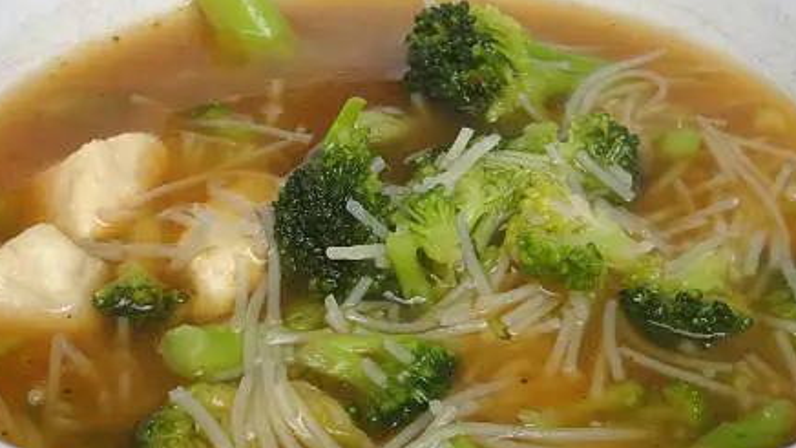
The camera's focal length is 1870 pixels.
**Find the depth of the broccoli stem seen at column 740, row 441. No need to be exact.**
Roughly 10 inches.

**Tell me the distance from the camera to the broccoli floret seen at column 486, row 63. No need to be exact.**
The camera is 12 inches from the broccoli floret seen at column 486, row 63.

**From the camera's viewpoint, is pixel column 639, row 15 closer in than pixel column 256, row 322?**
no

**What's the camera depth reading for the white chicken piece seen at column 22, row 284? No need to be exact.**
Estimated at 10 inches.

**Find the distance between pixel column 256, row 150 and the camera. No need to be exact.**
12 inches, roughly.

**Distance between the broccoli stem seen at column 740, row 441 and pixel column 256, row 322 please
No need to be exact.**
The distance is about 3 inches.

